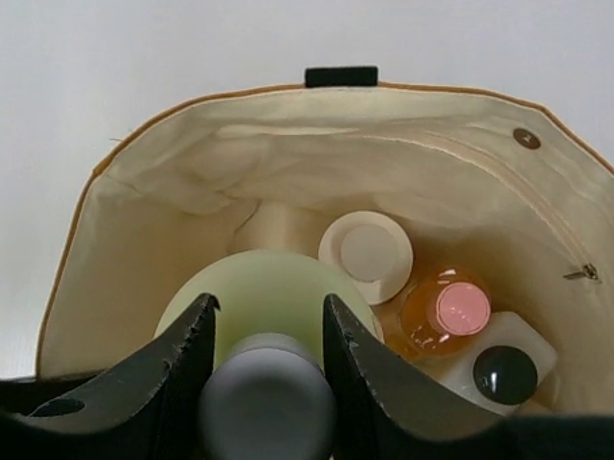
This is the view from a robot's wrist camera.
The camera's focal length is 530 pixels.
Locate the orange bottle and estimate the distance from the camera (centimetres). (444, 312), 31.3 centimeters
